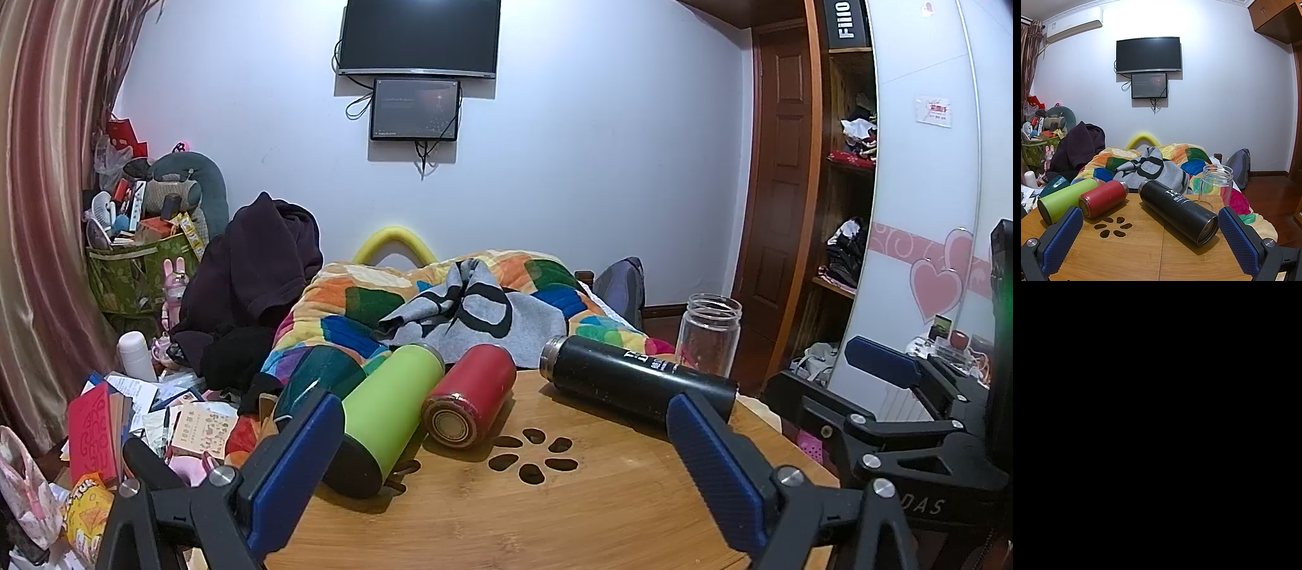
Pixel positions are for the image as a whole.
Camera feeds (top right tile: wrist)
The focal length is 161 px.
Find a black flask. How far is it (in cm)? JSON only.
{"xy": [1179, 212], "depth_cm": 28.2}
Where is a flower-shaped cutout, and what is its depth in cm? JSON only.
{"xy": [1114, 227], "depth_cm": 31.7}
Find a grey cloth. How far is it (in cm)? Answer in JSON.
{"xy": [1150, 170], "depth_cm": 68.9}
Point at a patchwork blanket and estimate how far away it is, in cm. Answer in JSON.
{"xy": [1194, 157], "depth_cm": 98.9}
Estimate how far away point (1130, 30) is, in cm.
147.9
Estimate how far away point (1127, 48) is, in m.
1.512
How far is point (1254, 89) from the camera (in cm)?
157.3
